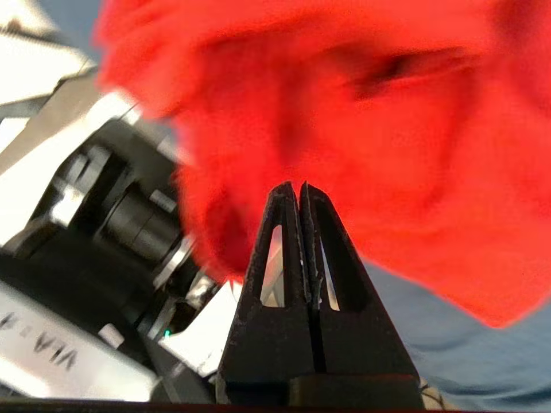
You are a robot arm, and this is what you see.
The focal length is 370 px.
### What's the z-distance of point (x=267, y=115) from the camera?
6.7 inches

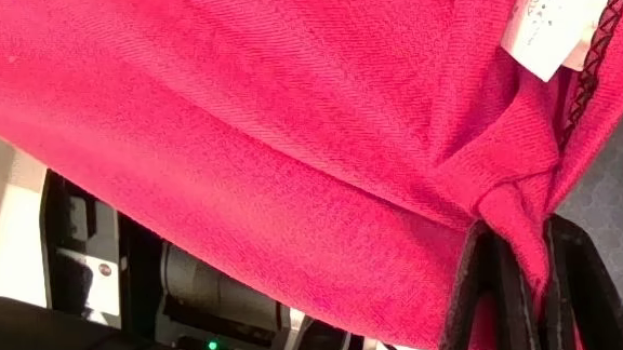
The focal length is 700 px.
### What's the z-distance of point (x=361, y=213) from the camera?
5.7 inches

